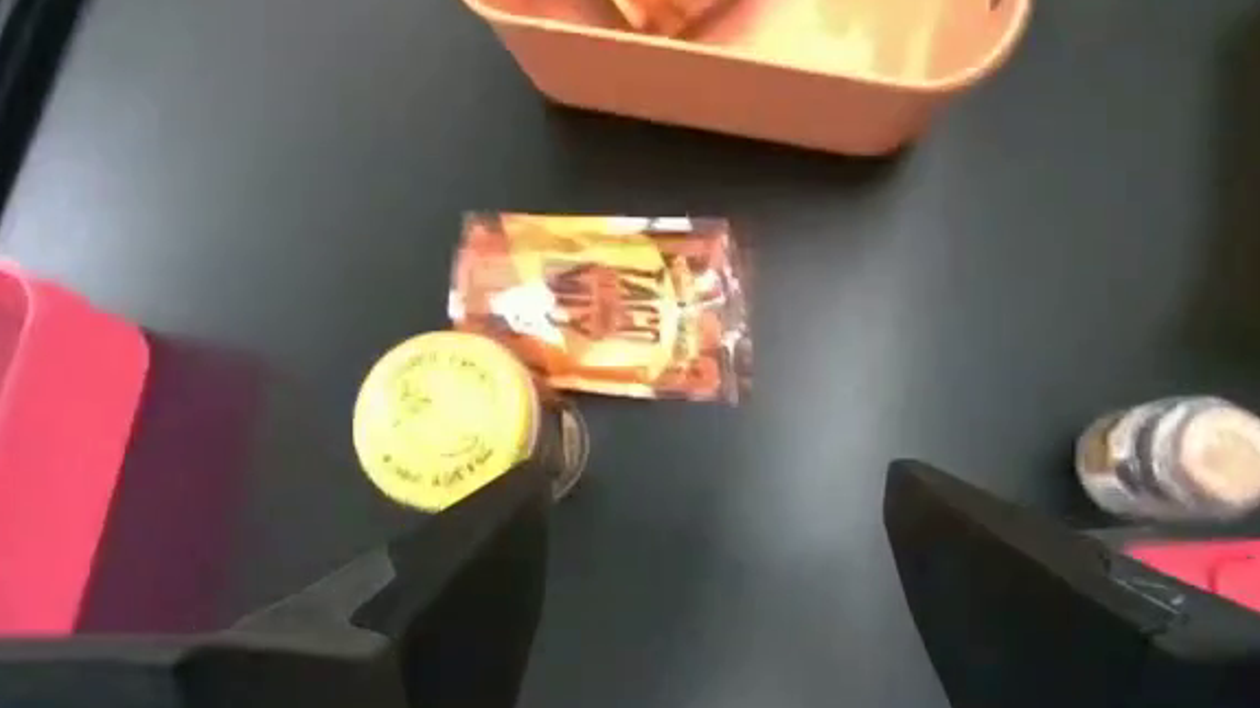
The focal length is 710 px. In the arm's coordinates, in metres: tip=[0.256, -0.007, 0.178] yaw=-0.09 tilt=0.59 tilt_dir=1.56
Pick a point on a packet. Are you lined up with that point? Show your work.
Packet: pixel (610, 294)
Going straight down, the gripper lands at: (708, 516)
Offset right in the image: about -0.039 m
Offset up in the image: about 0.091 m
Image right, in the arm's axes = (cos(yaw), sin(yaw)) = (cos(-0.09), sin(-0.09)) = (0.996, -0.090)
Image up, in the arm's axes = (-sin(yaw), cos(yaw)) = (0.090, 0.996)
Move = offset right * image right + offset up * image up = -0.039 * (0.996, -0.090) + 0.091 * (0.090, 0.996) = (-0.031, 0.094) m
New position = tip + move = (0.256, -0.007) + (-0.031, 0.094) = (0.225, 0.087) m
Length of the move = sqrt((-0.031)^2 + 0.094^2) = 0.099 m
Lined up (within 0.02 m)? 0.099 >= 0.02, so no
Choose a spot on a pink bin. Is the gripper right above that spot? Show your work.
Pink bin: pixel (49, 358)
Going straight down, the gripper lands at: (708, 516)
Offset right in the image: about -0.238 m
Offset up in the image: about 0.055 m
Image right, in the arm's axes = (cos(yaw), sin(yaw)) = (cos(-0.09), sin(-0.09)) = (0.996, -0.090)
Image up, in the arm's axes = (-sin(yaw), cos(yaw)) = (0.090, 0.996)
Move = offset right * image right + offset up * image up = -0.238 * (0.996, -0.090) + 0.055 * (0.090, 0.996) = (-0.232, 0.076) m
New position = tip + move = (0.256, -0.007) + (-0.232, 0.076) = (0.024, 0.069) m
Length of the move = sqrt((-0.232)^2 + 0.076^2) = 0.244 m
Lined up (within 0.02 m)? 0.244 >= 0.02, so no
